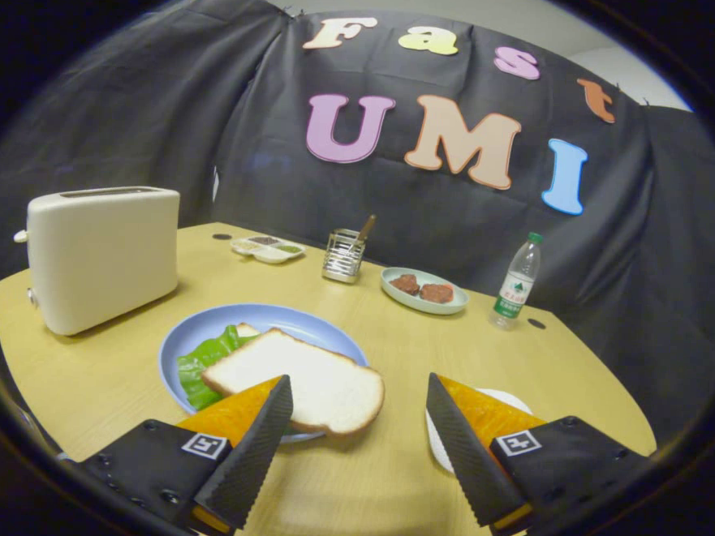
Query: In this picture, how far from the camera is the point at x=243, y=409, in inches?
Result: 3.9 in
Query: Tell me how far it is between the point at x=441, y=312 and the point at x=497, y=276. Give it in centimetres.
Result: 43.3 cm
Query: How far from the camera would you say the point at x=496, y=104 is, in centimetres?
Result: 68.5 cm
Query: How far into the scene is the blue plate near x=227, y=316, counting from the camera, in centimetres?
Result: 32.1 cm
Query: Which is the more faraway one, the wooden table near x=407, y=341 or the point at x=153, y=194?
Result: the wooden table near x=407, y=341
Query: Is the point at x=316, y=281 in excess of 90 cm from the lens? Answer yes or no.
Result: no
